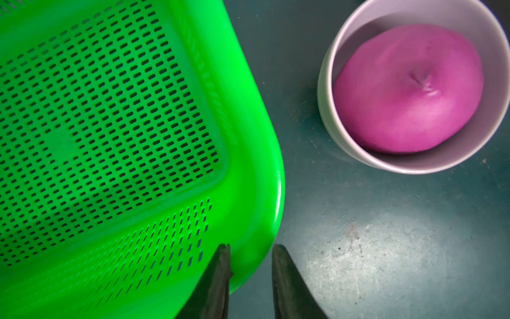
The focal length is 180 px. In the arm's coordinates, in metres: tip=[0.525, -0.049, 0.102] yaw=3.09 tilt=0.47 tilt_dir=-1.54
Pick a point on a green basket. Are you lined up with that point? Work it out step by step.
Green basket: at (142, 165)
Where the gripper would land: (252, 255)
Offset right in the image ~ -0.108 m
Offset up in the image ~ 0.041 m
Image right, in the arm's axes = (cos(yaw), sin(yaw)) = (cos(3.09), sin(3.09)) = (-0.999, 0.052)
Image up, in the arm's axes = (-sin(yaw), cos(yaw)) = (-0.052, -0.999)
Move = offset right * image right + offset up * image up = -0.108 * (-0.999, 0.052) + 0.041 * (-0.052, -0.999) = (0.106, -0.047) m
Target = tip + move = (0.525, -0.049) + (0.106, -0.047) = (0.631, -0.096) m
Length of the move = sqrt(0.106**2 + (-0.047)**2) = 0.116 m
Lined up (within 0.02 m)? 0.116 >= 0.02, so no
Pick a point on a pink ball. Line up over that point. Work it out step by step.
Pink ball: at (408, 87)
Where the gripper would land: (252, 255)
Offset right in the image ~ 0.091 m
Offset up in the image ~ 0.086 m
Image right, in the arm's axes = (cos(yaw), sin(yaw)) = (cos(3.09), sin(3.09)) = (-0.999, 0.052)
Image up, in the arm's axes = (-sin(yaw), cos(yaw)) = (-0.052, -0.999)
Move = offset right * image right + offset up * image up = 0.091 * (-0.999, 0.052) + 0.086 * (-0.052, -0.999) = (-0.095, -0.081) m
Target = tip + move = (0.525, -0.049) + (-0.095, -0.081) = (0.430, -0.130) m
Length of the move = sqrt((-0.095)**2 + (-0.081)**2) = 0.125 m
Already lined up (within 0.02 m)? 0.125 >= 0.02, so no
